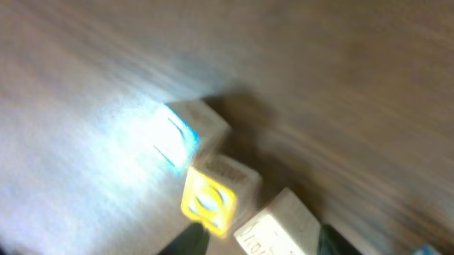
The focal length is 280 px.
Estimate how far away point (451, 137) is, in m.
0.12
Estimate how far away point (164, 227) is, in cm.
21.2
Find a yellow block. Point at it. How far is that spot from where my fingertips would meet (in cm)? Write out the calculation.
Where the fingertips would meet: at (258, 236), depth ≈ 9.5 cm
Yellow block: at (209, 199), depth ≈ 14.6 cm
Ahead = object depth - fingertip depth = 14.6 - 9.5 = 5.1 cm
Right of the fingertips ≈ -2.6 cm
Down from the fingertips ≈ 0.0 cm
Total distance = √(ahead² + right² + down²) = √(5.1² + (-2.6)² + 0.0²) = 5.7 cm
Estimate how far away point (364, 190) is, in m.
0.14
